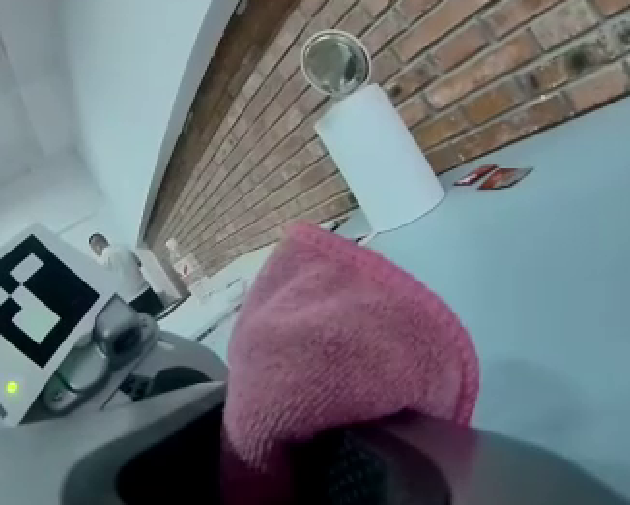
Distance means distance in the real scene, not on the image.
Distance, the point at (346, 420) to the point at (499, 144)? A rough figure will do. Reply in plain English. Straight-line distance, the point at (346, 420) to the point at (499, 144): 624 millimetres.
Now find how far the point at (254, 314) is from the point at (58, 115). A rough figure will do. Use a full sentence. The distance separating the point at (58, 115) and the point at (254, 314) is roughly 4133 millimetres.
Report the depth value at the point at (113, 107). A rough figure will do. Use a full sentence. The point at (113, 107) lies at roughly 1399 millimetres from the camera.
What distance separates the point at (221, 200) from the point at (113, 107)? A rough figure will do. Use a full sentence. Taking depth into account, the point at (221, 200) and the point at (113, 107) are 971 millimetres apart.
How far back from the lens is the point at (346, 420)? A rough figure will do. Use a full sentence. Measured from the camera, the point at (346, 420) is 78 millimetres away.
